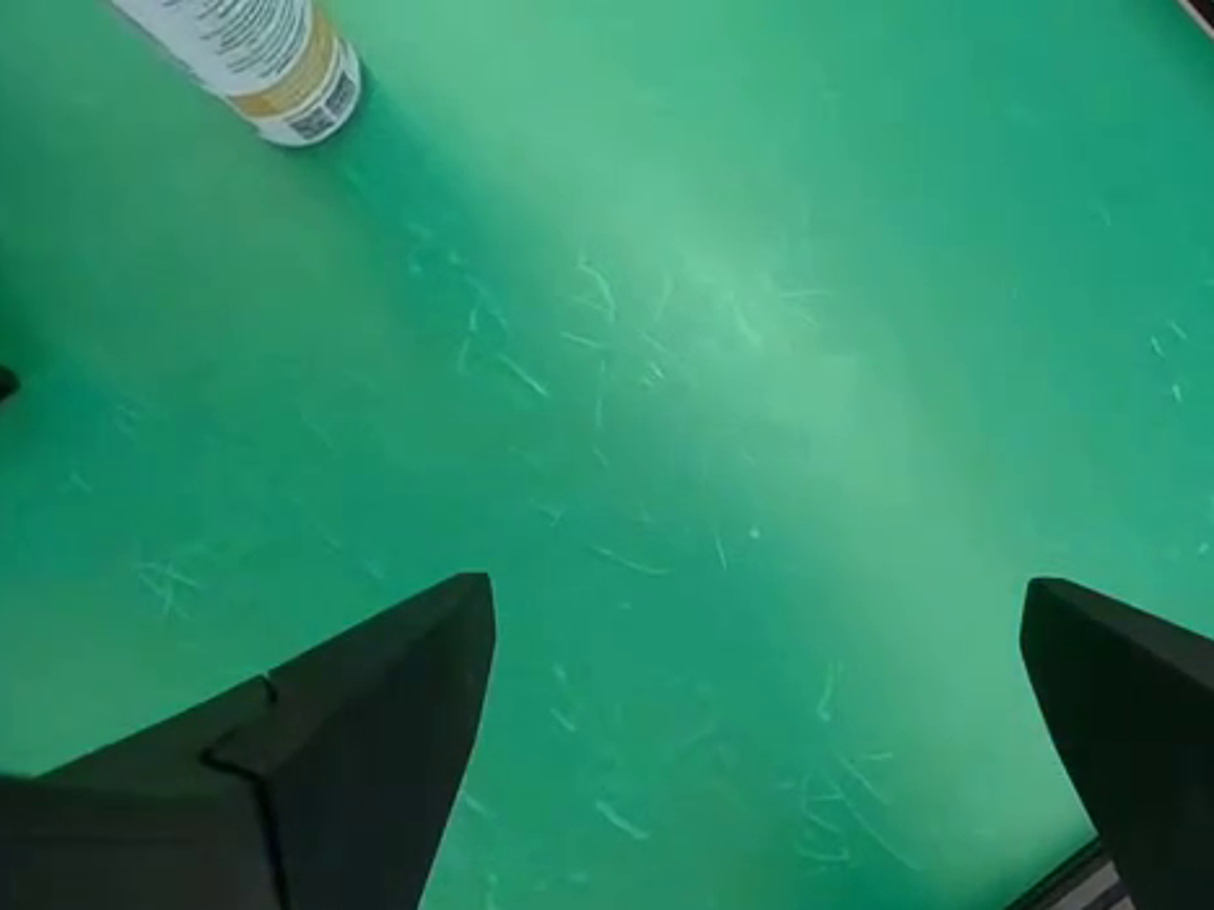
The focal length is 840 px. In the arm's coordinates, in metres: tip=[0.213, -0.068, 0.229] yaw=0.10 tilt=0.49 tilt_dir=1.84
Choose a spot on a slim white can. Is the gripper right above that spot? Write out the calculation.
Slim white can: pixel (255, 47)
Going straight down, the gripper lands at: (765, 586)
Offset right in the image ≈ -0.177 m
Offset up in the image ≈ 0.187 m
Image right, in the arm's axes = (cos(yaw), sin(yaw)) = (cos(0.10), sin(0.10)) = (0.995, 0.100)
Image up, in the arm's axes = (-sin(yaw), cos(yaw)) = (-0.100, 0.995)
Move = offset right × image right + offset up × image up = -0.177 × (0.995, 0.100) + 0.187 × (-0.100, 0.995) = (-0.195, 0.168) m
New position = tip + move = (0.213, -0.068) + (-0.195, 0.168) = (0.018, 0.100) m
Length of the move = √((-0.195)² + 0.168²) = 0.257 m
Lined up (within 0.02 m)? 0.257 ≥ 0.02, so no
